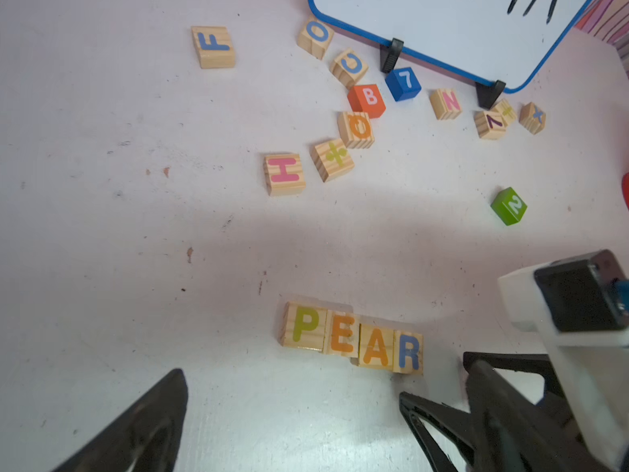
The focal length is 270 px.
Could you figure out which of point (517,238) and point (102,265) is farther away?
point (517,238)
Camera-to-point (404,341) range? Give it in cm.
21.9
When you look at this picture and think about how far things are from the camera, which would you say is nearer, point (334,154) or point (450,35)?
point (334,154)
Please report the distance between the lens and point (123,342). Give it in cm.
17.1
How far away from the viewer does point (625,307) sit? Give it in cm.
12.4
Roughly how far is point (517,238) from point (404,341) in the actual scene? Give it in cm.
20.4
